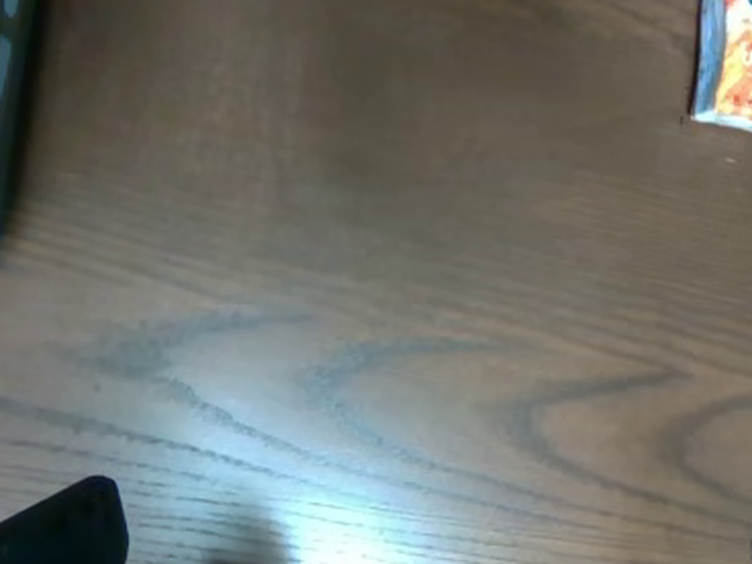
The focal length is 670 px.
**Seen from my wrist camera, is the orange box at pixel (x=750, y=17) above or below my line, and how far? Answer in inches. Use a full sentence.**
From the hand camera's perspective, the orange box is offset from the gripper centerline by 1.7 inches up.

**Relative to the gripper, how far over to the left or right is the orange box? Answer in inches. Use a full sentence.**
With respect to the gripper tips, the lateral displacement of the orange box is 6.6 inches to the right.

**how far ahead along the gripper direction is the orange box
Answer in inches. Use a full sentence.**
Depth-wise, along the approach, the orange box lies in front of the fingers by 12.1 inches.

